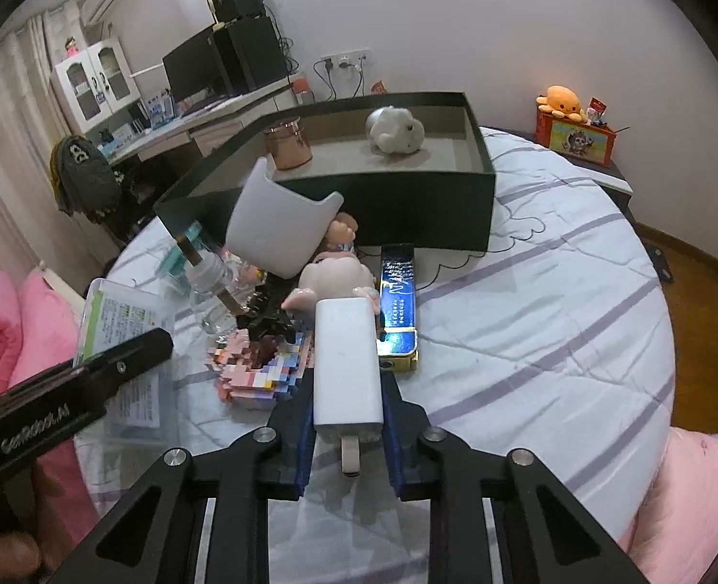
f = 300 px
The dark green box located at (401,207) has a depth from the camera of 17.7 cm.
Of the white plug block located at (348,366) and the surface at (282,55), the more distant from the viewpoint is the surface at (282,55).
The photo places the surface at (171,214) at a depth of 22.1 cm.
The surface at (210,292) sits 15.1 cm from the camera.
